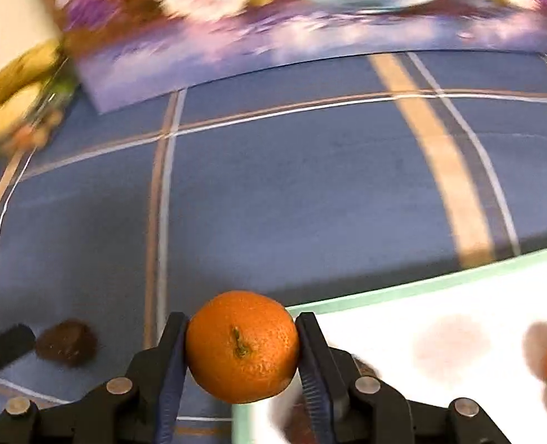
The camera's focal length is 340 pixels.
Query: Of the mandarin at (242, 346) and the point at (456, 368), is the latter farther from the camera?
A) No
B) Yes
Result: B) Yes
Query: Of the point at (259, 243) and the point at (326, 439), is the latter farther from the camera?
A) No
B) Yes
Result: A) No
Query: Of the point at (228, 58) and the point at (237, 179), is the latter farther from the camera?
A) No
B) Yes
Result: A) No
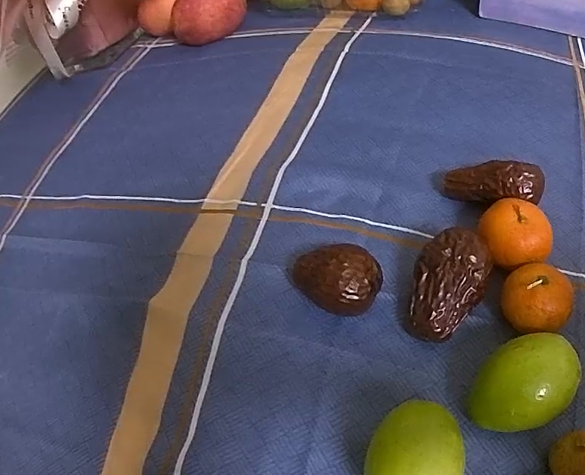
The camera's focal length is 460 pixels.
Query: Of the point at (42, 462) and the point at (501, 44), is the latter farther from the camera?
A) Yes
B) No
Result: A) Yes
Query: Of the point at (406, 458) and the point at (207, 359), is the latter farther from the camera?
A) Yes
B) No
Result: A) Yes
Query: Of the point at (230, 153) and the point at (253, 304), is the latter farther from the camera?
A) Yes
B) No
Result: B) No
